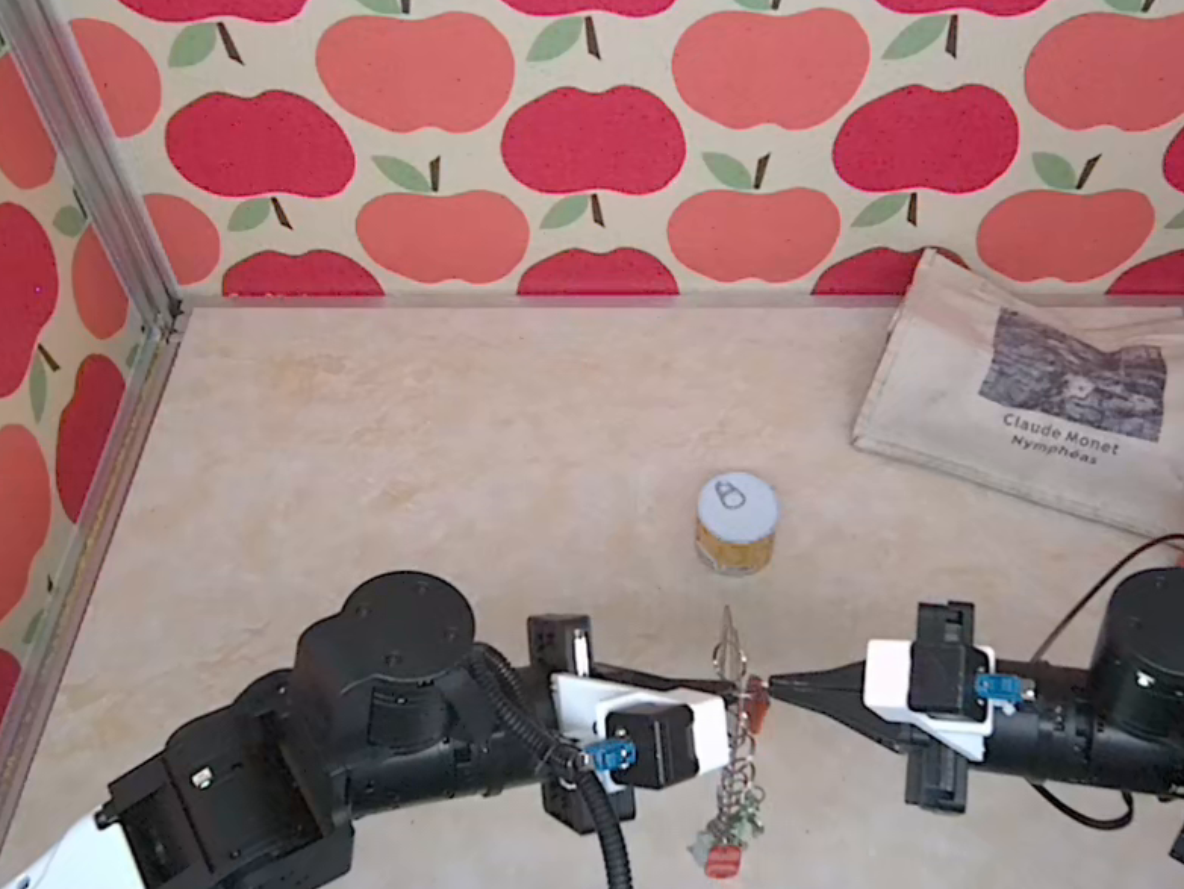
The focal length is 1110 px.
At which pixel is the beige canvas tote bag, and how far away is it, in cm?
(1148, 417), 101.9 cm
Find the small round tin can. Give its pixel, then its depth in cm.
(738, 514), 99.5 cm
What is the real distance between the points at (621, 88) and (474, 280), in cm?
30.6
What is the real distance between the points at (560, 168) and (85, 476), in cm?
58.8
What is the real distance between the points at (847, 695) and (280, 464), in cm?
71.8
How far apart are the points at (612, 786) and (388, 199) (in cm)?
84.6
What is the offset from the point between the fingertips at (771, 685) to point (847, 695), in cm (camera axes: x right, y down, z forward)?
3.4, -0.3, -3.2
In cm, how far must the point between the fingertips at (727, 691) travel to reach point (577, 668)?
10.3
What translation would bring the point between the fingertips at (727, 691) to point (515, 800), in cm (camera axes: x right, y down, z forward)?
-10.8, 3.8, -5.8
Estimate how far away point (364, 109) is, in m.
1.104
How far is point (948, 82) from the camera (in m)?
1.086
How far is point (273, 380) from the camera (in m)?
1.174
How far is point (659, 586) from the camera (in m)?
1.007
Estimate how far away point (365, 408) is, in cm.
115.3
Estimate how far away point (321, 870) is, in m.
0.480
